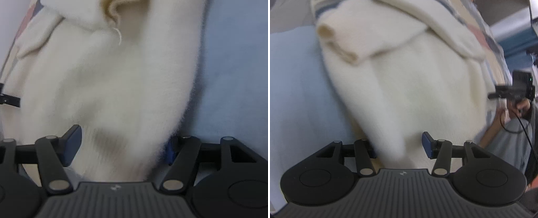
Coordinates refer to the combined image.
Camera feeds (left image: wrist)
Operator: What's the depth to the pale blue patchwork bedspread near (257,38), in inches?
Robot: Roughly 4.1 inches
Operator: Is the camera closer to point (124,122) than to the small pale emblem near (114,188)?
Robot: No
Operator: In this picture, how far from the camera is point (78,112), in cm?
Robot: Roughly 19.0 centimeters
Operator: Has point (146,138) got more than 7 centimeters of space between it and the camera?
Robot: Yes
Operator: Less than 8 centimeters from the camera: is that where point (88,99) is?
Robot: No
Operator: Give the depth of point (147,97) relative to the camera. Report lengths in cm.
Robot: Roughly 13.8 centimeters
